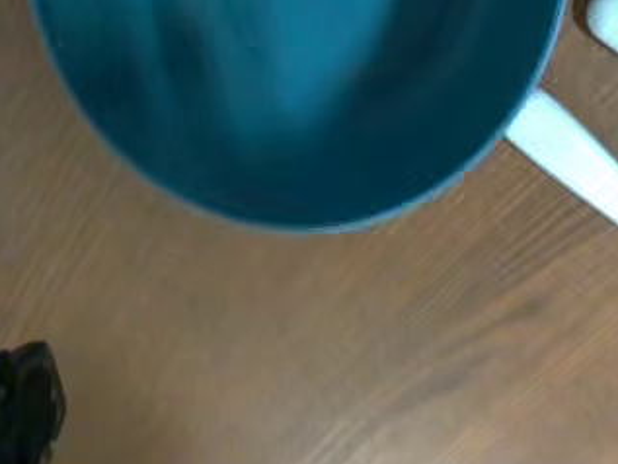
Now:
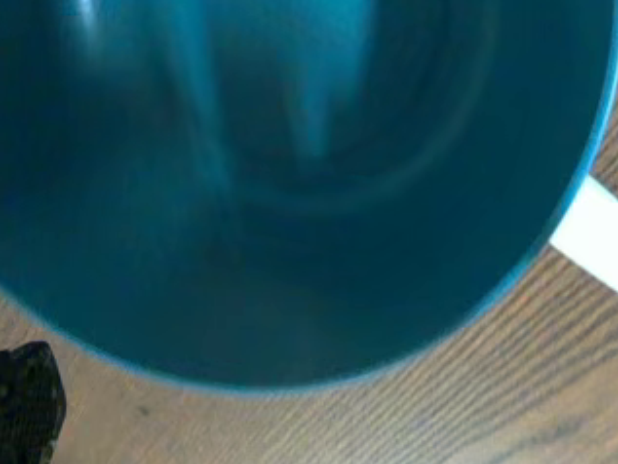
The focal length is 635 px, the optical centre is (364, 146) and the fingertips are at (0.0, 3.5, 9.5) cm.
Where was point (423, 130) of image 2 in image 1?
[431, 64]
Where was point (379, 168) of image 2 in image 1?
[396, 93]
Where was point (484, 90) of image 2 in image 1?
[478, 32]
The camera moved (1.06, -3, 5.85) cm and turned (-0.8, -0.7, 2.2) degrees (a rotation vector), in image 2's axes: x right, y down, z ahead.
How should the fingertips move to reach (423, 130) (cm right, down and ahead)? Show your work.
Same point in image 1: (431, 64)
Lens distortion: small
Without the rotation = (431, 64) rotated by (0.8, 0.7, -2.2) degrees = (436, 52)
Disparity in y = 52 − 130 = -78 px
Pixels from centre = 52 − 146 = -94 px
Depth = (focal length × move down − pixels from centre × move ahead) ÷ disparity = (635 × (-3) − (-94) × 5.85) ÷ (-78) = (-1905 − (-549.9)) ÷ (-78) = -1355.1 ÷ (-78) = 17.4 cm
Right of the camera = (x − centre x) × depth ÷ focal length = (423 − 364) × 17.4 ÷ 635 = 1.6 cm
Down from the camera = (y − centre y) × depth ÷ focal length = (130 − 146) × 17.4 ÷ 635 = -0.4 cm
From the fingertips = (right, down, depth) − fingertips = (1.6, -0.4, 17.4) − (0.0, 3.5, 9.5) = (1.6, -3.9, 7.9) cm
Between the fingers? no
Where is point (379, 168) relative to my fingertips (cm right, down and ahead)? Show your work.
Same point in image 1: (396, 93)
Lens distortion: small
Without the rotation = (396, 93) rotated by (0.8, 0.7, -2.2) degrees = (402, 83)
Disparity in y = 83 − 168 = -85 px
Pixels from centre = 83 − 146 = -63 px
Depth = (focal length × move down − pixels from centre × move ahead) ÷ disparity = (635 × (-3) − (-63) × 5.85) ÷ (-85) = (-1905 − (-368.55)) ÷ (-85) = -1536.45 ÷ (-85) = 18.1 cm
Right of the camera = (x − centre x) × depth ÷ focal length = (379 − 364) × 18.1 ÷ 635 = 0.4 cm
Down from the camera = (y − centre y) × depth ÷ focal length = (168 − 146) × 18.1 ÷ 635 = 0.6 cm
From the fingertips = (right, down, depth) − fingertips = (0.4, 0.6, 18.1) − (0.0, 3.5, 9.5) = (0.4, -2.9, 8.6) cm
Between the fingers? no
